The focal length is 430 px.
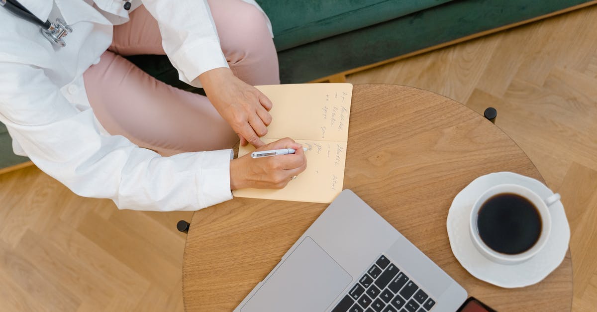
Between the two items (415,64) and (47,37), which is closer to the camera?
(47,37)

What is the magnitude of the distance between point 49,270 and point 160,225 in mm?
411

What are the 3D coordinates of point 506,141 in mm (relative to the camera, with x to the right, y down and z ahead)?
(351, -24, 719)

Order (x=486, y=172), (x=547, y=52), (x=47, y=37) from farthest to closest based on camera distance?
(x=547, y=52)
(x=47, y=37)
(x=486, y=172)

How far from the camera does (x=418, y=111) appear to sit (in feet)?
2.51

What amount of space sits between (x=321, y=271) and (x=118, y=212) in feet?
3.34

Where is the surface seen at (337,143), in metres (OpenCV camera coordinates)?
(0.07, -0.02, 0.77)

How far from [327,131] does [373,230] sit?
0.20 metres

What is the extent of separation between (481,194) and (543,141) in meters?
0.77

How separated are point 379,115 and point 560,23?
96 centimetres

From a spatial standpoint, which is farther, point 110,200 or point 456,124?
point 110,200

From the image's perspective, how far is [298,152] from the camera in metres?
0.74

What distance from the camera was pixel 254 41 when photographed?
97 cm

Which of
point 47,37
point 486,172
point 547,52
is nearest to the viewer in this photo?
point 486,172

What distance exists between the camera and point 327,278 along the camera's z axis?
0.70 metres

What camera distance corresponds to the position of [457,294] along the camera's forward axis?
645 mm

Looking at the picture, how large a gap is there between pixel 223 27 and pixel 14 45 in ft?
1.31

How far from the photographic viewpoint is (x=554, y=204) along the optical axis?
2.14ft

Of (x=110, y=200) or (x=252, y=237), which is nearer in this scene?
(x=252, y=237)

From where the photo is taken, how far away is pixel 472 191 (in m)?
0.69

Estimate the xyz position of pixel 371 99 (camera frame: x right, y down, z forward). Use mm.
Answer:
(135, -104, 790)

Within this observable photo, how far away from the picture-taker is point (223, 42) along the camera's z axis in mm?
958

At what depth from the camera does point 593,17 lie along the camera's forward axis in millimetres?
1331
